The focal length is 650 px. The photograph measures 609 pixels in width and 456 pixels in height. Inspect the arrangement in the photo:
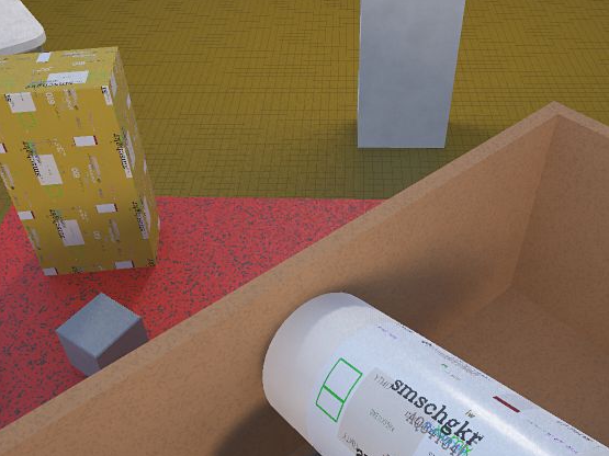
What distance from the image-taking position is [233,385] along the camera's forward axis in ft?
1.113

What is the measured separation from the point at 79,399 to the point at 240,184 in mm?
1379

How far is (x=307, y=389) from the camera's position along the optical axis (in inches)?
11.98

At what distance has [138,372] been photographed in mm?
284

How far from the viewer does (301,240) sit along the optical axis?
1.912ft

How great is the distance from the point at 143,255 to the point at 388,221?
10.81 inches

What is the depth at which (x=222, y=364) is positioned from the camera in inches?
12.69

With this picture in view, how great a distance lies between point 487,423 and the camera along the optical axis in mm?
246

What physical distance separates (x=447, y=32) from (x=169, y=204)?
1075 mm

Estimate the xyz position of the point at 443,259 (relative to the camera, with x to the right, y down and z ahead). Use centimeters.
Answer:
(9.1, 2.0, 42.3)

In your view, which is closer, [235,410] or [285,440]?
[235,410]

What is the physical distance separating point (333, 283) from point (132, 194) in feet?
0.741

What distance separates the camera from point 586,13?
7.470ft

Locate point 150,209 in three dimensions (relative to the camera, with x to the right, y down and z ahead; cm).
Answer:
(-13.4, -1.6, 56.2)

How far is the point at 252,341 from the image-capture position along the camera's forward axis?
0.329 meters
